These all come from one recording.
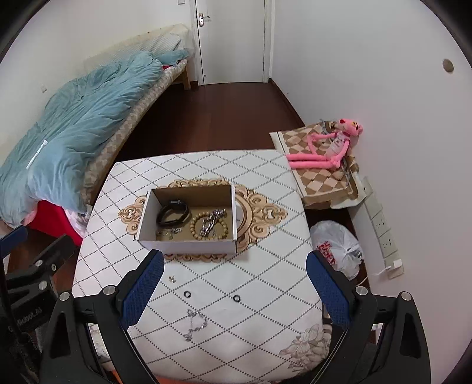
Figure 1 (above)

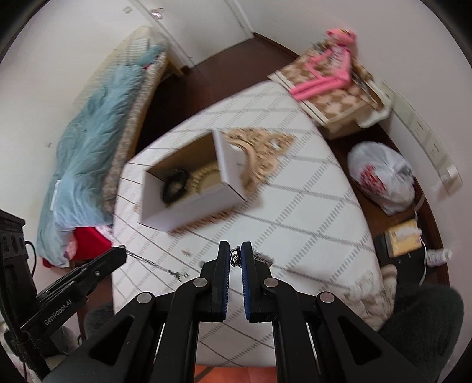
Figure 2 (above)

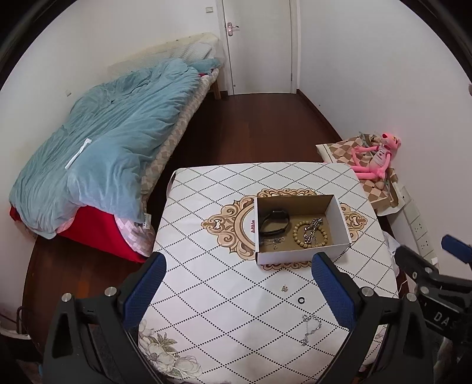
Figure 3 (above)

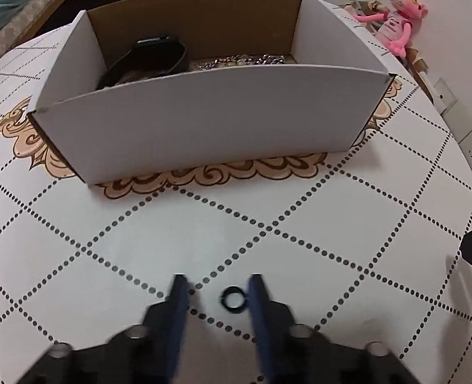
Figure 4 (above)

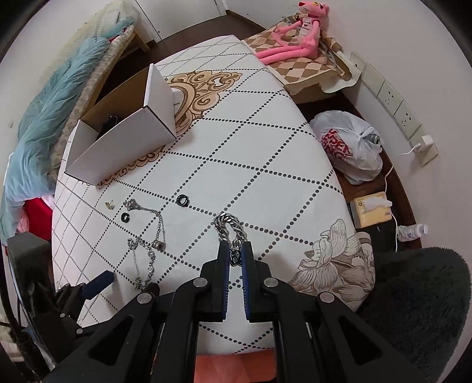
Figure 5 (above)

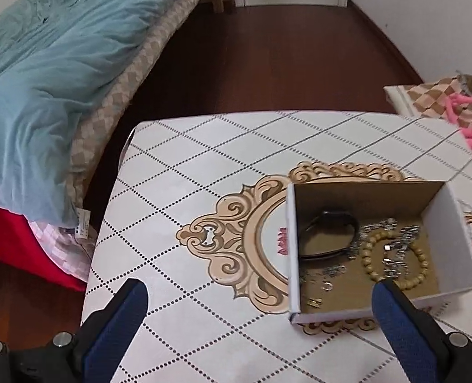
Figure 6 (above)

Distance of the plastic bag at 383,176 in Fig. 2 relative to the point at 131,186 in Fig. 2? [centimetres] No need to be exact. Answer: 77 cm
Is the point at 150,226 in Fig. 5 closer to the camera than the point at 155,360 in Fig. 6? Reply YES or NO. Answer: YES
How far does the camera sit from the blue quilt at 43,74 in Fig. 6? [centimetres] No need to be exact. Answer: 36 cm
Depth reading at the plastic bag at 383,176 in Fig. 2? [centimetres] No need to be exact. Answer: 41 cm
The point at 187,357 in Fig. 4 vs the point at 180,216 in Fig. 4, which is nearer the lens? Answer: the point at 187,357 in Fig. 4
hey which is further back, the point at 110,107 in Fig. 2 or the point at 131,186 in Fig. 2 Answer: the point at 110,107 in Fig. 2
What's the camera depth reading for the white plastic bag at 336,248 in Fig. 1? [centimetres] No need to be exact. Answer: 60 cm
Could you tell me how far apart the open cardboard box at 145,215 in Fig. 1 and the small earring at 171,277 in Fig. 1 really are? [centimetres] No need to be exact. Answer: 13 cm
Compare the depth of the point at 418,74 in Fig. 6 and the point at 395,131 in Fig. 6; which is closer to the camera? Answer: the point at 395,131 in Fig. 6
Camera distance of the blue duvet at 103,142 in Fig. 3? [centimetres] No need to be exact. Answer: 43 cm
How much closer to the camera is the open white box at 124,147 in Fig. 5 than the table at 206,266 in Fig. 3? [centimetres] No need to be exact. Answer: 16 cm
